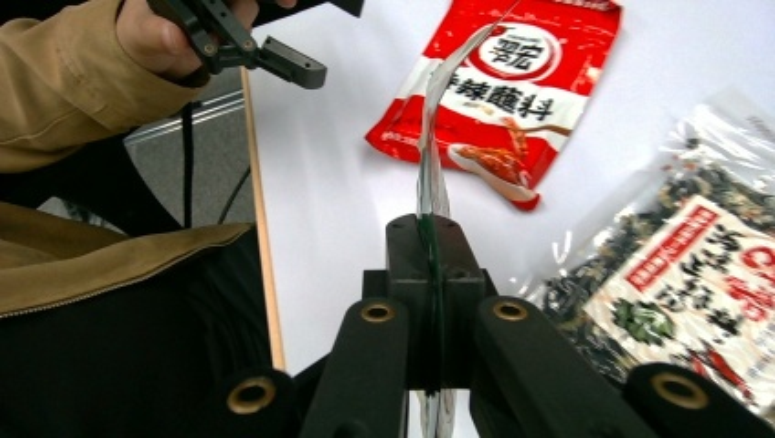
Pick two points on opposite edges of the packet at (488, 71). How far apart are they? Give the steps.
True size ≈ 15.7 cm
Opposite edges: (429, 43), (579, 116)
Apparent size = √((579 − 429)² + (116 − 43)²) = 167 px
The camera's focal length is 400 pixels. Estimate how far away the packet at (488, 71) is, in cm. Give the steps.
Distance = focal length × true size / apparent size = 400 × 15.7 / 167 = 37.6 cm
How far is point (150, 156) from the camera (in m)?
1.294
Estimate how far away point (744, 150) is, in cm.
27.6
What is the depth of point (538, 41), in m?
0.357
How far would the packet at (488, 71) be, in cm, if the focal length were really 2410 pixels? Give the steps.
Distance = focal length × true size / apparent size = 2410 × 15.7 / 167 = 226.6 cm
